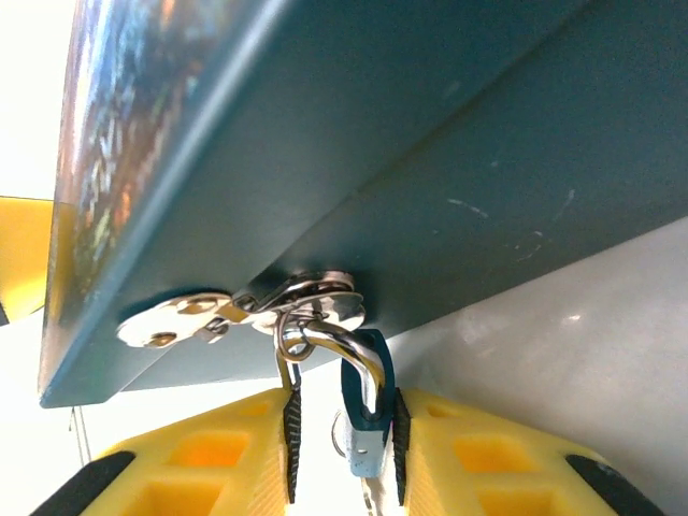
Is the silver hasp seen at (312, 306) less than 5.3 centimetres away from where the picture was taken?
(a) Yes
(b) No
b
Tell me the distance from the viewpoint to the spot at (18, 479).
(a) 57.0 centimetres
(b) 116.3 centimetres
a
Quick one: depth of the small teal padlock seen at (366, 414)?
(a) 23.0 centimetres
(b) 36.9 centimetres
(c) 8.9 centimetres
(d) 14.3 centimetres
c
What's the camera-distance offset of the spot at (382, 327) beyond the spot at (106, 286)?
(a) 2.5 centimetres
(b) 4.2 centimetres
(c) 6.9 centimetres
b
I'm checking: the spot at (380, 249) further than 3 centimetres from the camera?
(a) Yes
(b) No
a
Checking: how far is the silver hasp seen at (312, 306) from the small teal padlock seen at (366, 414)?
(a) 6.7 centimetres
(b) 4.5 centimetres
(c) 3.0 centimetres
c
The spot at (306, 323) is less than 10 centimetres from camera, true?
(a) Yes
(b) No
a
